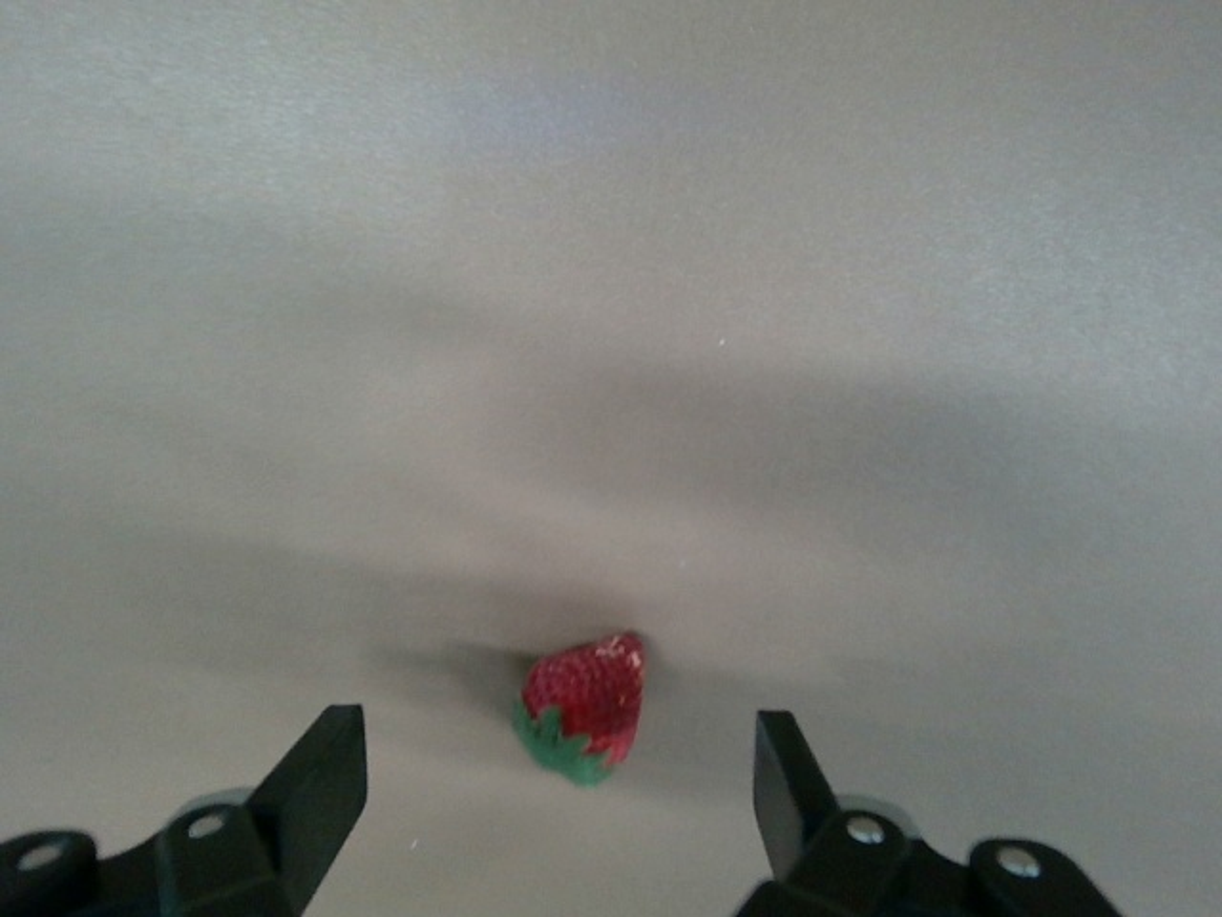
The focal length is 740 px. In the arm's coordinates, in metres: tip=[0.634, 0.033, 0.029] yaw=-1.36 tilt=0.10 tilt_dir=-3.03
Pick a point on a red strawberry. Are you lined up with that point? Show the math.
Red strawberry: at (579, 707)
Where the gripper would land: (569, 706)
Gap right in the image ≈ 0.003 m
Gap up in the image ≈ -0.001 m
Image right, in the arm's axes = (cos(yaw), sin(yaw)) = (cos(-1.36), sin(-1.36)) = (0.209, -0.978)
Image up, in the arm's axes = (-sin(yaw), cos(yaw)) = (0.978, 0.209)
Move = gap right × image right + gap up × image up = 0.003 × (0.209, -0.978) + (-0.001) × (0.978, 0.209) = (0.000, -0.003) m
New position = tip + move = (0.634, 0.033) + (0.000, -0.003) = (0.634, 0.030) m
Distance to move = √(0.000² + (-0.003)²) = 0.003 m
Lined up (within 0.02 m)? 0.003 < 0.02, so yes
